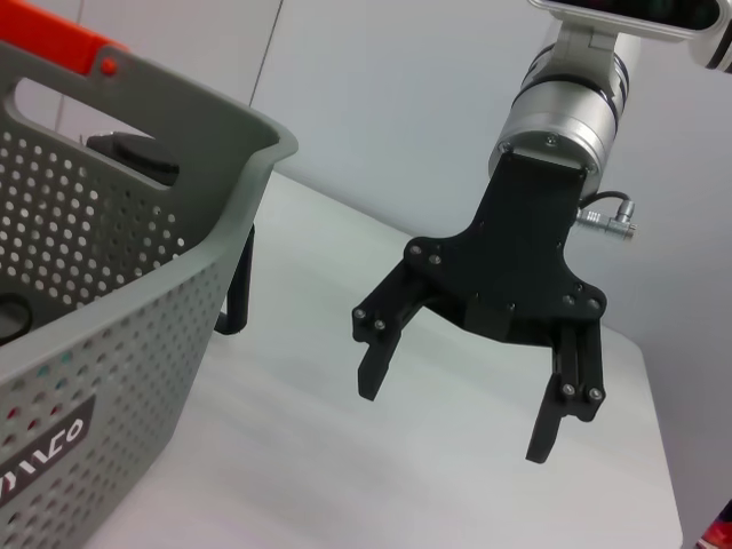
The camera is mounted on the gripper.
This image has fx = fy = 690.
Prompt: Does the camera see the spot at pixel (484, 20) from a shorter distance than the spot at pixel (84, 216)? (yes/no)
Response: No

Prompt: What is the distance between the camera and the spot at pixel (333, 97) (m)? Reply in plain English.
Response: It's about 0.884 m away.

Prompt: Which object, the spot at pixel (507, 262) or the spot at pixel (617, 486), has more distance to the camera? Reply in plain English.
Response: That would be the spot at pixel (617, 486).

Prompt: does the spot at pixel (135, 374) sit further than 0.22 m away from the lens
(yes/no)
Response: Yes

